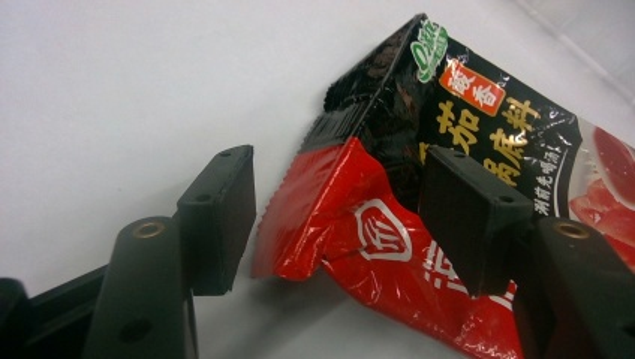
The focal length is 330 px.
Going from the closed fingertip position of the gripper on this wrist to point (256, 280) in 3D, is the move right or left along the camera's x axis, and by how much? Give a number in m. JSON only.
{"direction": "left", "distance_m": 0.031}

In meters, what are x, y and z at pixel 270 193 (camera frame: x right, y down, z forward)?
(-0.019, 0.006, 0.130)

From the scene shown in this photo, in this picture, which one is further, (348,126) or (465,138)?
(465,138)

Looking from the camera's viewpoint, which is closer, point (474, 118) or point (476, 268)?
point (476, 268)

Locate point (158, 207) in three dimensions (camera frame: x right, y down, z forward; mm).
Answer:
(-57, 10, 116)

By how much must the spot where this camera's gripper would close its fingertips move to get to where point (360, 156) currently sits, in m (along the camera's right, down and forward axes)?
(0.005, -0.010, 0.000)

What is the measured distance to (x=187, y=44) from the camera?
157mm

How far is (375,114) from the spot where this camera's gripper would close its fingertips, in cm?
3.2

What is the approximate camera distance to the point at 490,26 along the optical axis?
0.240 meters

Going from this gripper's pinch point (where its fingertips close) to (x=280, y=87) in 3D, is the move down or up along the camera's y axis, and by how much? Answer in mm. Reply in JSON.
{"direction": "up", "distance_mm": 47}

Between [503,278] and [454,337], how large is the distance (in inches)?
1.11

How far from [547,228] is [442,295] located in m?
0.043

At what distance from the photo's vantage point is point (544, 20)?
0.816 ft

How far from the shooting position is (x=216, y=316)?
0.105m

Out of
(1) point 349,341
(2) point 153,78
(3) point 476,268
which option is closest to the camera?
(3) point 476,268

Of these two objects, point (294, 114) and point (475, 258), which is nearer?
point (475, 258)

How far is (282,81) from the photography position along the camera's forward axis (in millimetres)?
161

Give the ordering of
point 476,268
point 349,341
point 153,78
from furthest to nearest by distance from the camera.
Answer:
1. point 153,78
2. point 349,341
3. point 476,268

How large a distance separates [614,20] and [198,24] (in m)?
0.265

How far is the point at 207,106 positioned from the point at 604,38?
0.269 metres

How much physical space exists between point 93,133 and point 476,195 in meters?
0.133

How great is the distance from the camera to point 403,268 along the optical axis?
0.339ft

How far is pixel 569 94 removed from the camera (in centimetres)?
22.2

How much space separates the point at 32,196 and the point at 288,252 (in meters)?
0.089

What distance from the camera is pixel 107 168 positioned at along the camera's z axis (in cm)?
11.8

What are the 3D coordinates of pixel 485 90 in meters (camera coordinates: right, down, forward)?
(0.084, -0.045, 0.161)

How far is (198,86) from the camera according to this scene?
0.480ft
